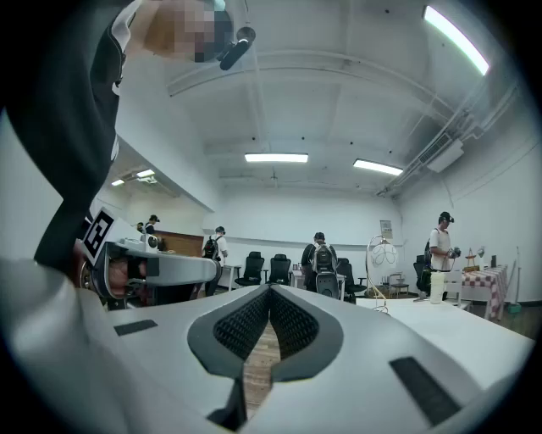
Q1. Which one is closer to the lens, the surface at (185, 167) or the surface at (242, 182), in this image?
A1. surface at (185, 167)

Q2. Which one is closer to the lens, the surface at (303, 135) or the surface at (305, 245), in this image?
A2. surface at (303, 135)

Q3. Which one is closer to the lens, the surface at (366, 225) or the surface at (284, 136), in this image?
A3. surface at (284, 136)

